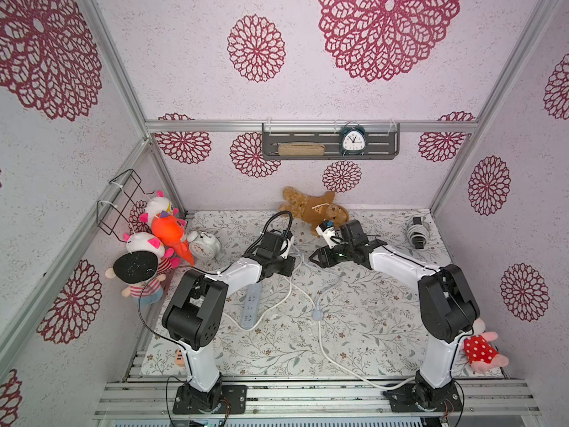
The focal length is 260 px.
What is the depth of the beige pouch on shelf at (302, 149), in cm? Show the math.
Endpoints: (278, 149), (325, 149)
Physical span ≈ 16.1 cm
Apparent span = 325 - 278 = 47 px
Depth = focal length * physical span / apparent span = 260 * 16.1 / 47 = 89.1 cm
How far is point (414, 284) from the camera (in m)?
0.568
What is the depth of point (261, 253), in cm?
77.5
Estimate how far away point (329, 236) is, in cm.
85.3
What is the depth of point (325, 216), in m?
1.125
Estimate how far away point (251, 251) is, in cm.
78.6
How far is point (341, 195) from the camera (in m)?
1.233
